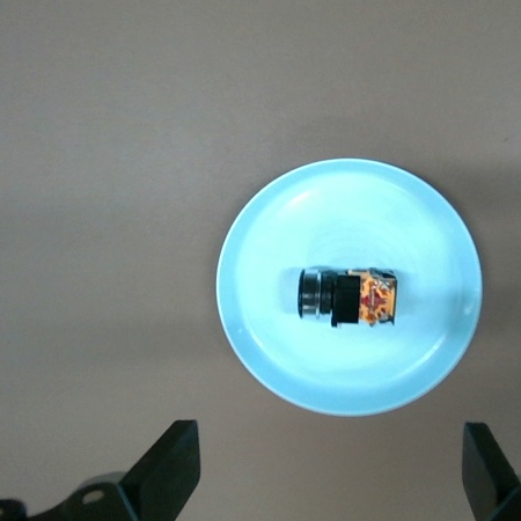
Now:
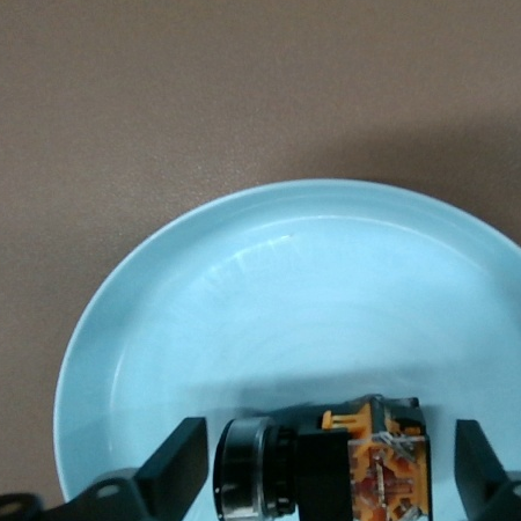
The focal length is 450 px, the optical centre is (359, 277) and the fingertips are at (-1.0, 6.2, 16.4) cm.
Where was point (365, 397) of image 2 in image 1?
[368, 268]
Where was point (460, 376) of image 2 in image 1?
[413, 261]
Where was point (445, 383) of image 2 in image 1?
[406, 263]
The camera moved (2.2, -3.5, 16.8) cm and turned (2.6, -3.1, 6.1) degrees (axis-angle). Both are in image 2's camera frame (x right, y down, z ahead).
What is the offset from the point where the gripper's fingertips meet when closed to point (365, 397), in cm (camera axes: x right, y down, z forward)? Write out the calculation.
Match in image 1: (368, 268)
Lens distortion: small
Corrected for the turn = (368, 268) rotated by (-2.6, 3.1, -6.1) degrees = (392, 286)
Disparity in y = 286 - 397 = -111 px
Pixels from centre = 286 - 277 = 9 px
Depth = (focal length * move down - pixels from centre * move ahead) / disparity = (450 * (-3.5) - 9 * 16.8) / (-111) = (-1575 - 151.2) / (-111) = -1726.2 / (-111) = 15.6 cm
Right of the camera = (x - centre x) * depth / focal length = (365 - 359) * 15.6 / 450 = 0.2 cm
Down from the camera = (y - centre y) * depth / focal length = (397 - 277) * 15.6 / 450 = 4.2 cm
From the fingertips = (right, down, depth) - fingertips = (0.2, 4.2, 15.6) - (-1.0, 6.2, 16.4) = (1.2, -2.0, -0.8) cm
Between the fingers? no
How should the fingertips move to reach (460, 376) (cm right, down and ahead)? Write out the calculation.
Match in image 1: (413, 261)
Lens distortion: small
Corrected for the turn = (413, 261) rotated by (-2.6, 3.1, -6.1) degrees = (437, 274)
Disparity in y = 274 - 376 = -102 px
Pixels from centre = 274 - 277 = -3 px
Depth = (focal length * move down - pixels from centre * move ahead) / disparity = (450 * (-3.5) - (-3) * 16.8) / (-102) = (-1575 - (-50.4)) / (-102) = -1524.6 / (-102) = 14.9 cm
Right of the camera = (x - centre x) * depth / focal length = (460 - 359) * 14.9 / 450 = 3.3 cm
Down from the camera = (y - centre y) * depth / focal length = (376 - 277) * 14.9 / 450 = 3.3 cm
From the fingertips = (right, down, depth) - fingertips = (3.3, 3.3, 14.9) - (-1.0, 6.2, 16.4) = (4.3, -2.9, -1.5) cm
Between the fingers? no
